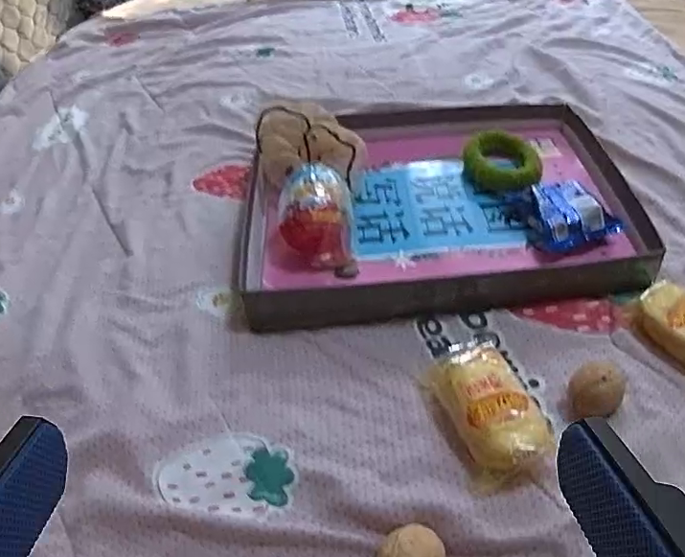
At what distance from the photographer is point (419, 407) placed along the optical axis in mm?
339

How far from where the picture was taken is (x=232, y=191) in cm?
52.0

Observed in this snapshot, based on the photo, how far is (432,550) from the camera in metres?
0.26

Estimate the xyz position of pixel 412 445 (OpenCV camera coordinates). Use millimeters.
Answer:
(39, 92, 318)

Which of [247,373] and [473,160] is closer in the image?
[247,373]

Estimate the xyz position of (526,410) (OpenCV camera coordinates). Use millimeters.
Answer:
(97, 70, 298)

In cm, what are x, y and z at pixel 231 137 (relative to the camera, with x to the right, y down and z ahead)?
(-11.3, -14.3, 58.3)

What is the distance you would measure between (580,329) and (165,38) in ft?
2.38

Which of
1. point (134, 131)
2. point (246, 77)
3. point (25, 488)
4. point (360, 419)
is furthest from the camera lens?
point (246, 77)

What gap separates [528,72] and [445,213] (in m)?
0.28

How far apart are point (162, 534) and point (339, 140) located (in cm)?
34.2

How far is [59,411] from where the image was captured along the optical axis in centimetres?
33.8

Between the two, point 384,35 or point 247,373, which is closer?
point 247,373

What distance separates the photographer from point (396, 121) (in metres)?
0.55

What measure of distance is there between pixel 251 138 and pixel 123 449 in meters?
0.36

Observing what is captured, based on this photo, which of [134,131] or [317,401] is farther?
[134,131]

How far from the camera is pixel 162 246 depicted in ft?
1.53

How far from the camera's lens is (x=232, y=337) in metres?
0.39

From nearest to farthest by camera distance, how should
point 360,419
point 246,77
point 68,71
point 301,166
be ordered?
point 360,419
point 301,166
point 246,77
point 68,71

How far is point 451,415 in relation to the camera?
0.32 metres

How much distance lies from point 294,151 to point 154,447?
0.27m

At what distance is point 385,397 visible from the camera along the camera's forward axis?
0.35 meters

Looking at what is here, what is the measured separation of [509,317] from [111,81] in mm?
601
